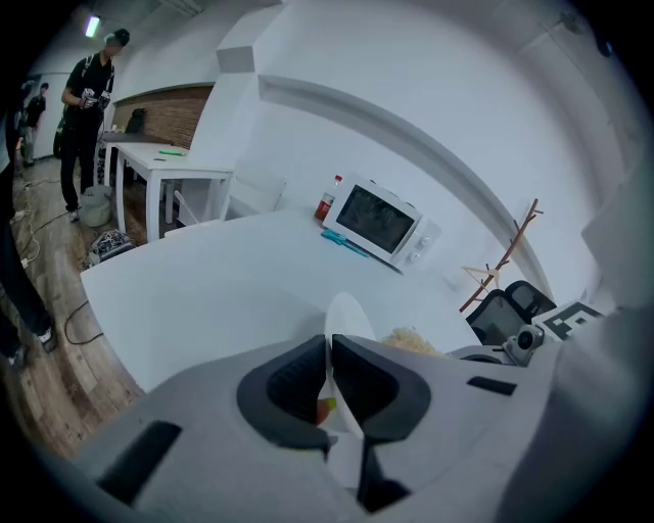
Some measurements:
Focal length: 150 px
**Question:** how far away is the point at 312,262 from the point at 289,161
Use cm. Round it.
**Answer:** 96 cm

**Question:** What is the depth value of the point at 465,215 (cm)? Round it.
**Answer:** 86 cm

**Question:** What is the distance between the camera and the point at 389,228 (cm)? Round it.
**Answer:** 57 cm

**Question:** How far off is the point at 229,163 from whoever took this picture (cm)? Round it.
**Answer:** 96 cm

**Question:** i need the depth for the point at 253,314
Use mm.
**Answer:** 173 mm

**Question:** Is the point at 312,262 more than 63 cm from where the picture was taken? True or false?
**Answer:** false

